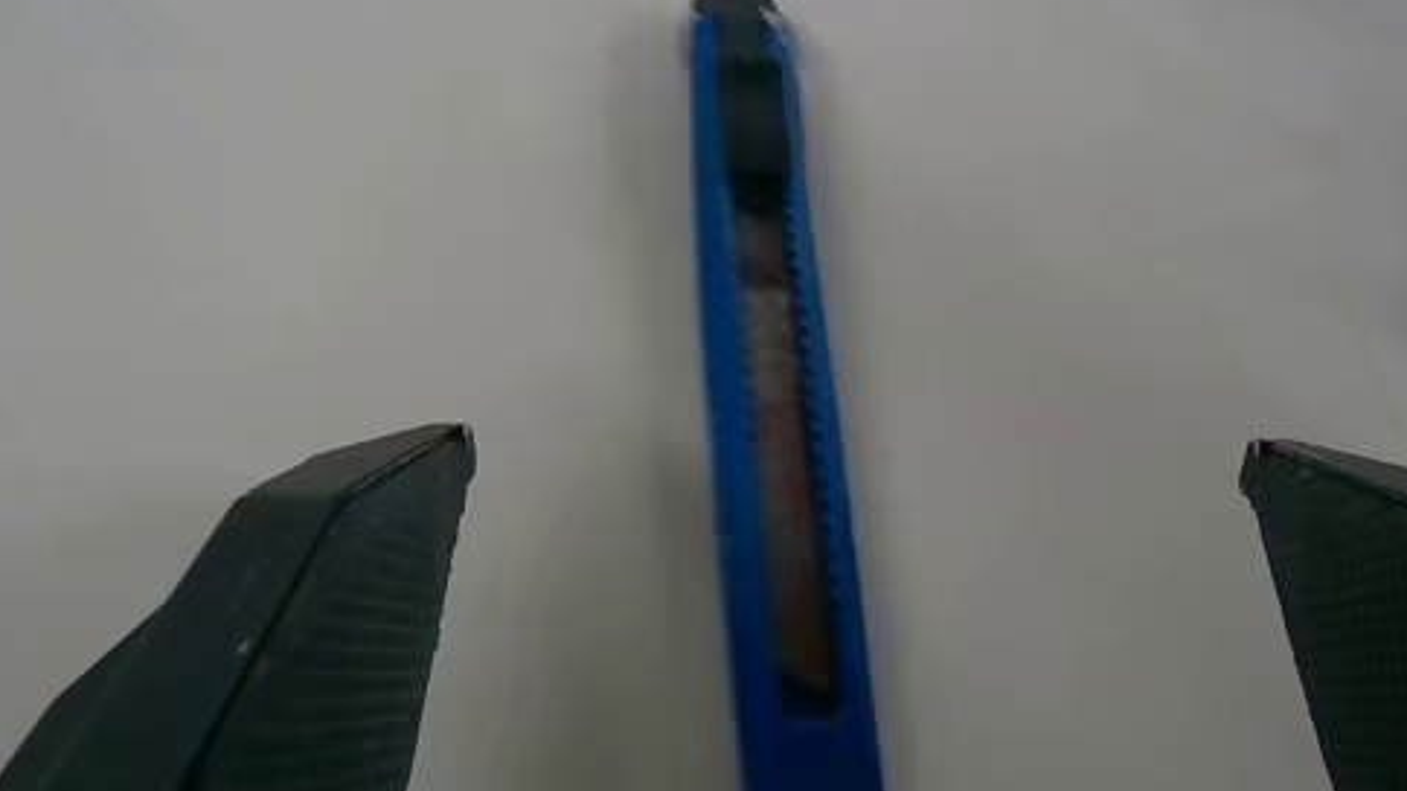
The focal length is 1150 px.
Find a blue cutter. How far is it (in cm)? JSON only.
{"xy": [786, 524], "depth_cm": 12.2}
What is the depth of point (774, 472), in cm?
12.5
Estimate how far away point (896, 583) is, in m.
0.123
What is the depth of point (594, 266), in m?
0.136
